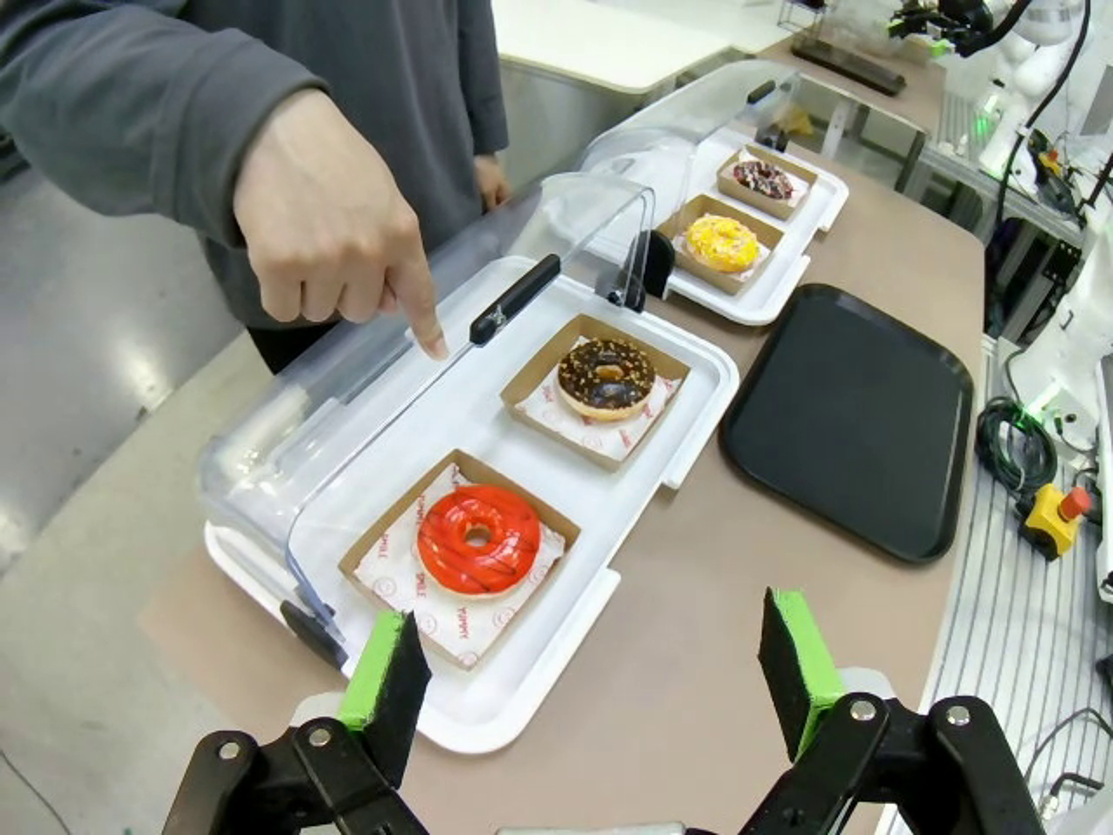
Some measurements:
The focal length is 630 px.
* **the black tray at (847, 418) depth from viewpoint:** 625 millimeters
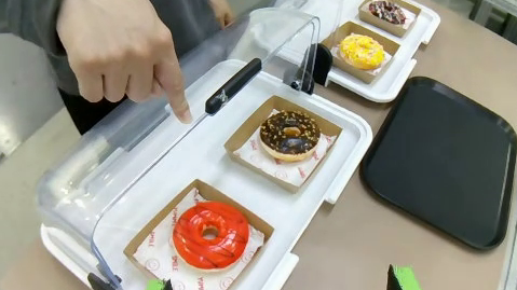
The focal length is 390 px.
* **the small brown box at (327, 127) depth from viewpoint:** 617 millimeters
